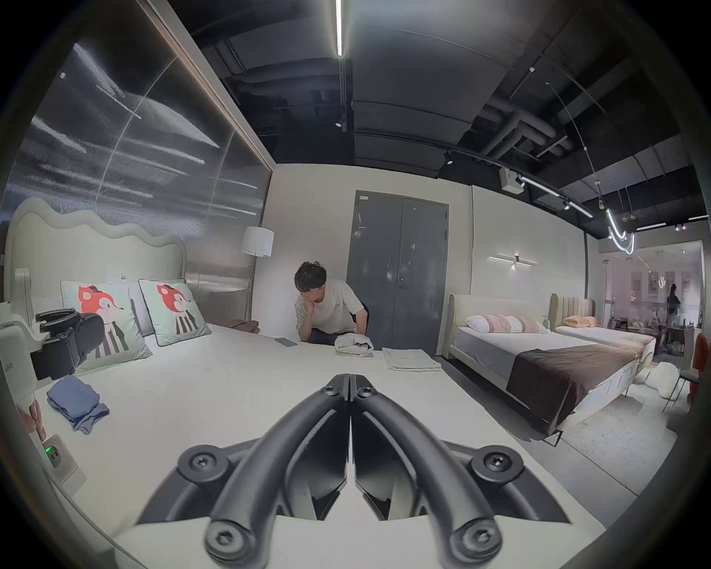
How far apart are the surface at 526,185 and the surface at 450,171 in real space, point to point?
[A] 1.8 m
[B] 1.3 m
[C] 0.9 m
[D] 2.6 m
[A] 1.8 m
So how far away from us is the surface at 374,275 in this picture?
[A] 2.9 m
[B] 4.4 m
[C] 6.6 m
[A] 2.9 m
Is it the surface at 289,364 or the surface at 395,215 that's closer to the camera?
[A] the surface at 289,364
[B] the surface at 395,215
[A] the surface at 289,364
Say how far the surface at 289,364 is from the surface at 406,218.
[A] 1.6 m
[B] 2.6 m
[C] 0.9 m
[B] 2.6 m
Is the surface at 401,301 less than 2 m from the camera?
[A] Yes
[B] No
[B] No
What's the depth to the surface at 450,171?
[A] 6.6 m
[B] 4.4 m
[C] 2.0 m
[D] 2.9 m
[D] 2.9 m
